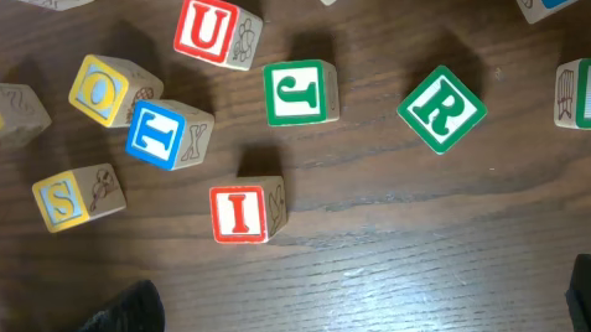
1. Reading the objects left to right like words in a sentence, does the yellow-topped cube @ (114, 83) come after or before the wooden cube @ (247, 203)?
before
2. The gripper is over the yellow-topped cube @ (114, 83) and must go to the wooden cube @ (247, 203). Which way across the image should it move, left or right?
right
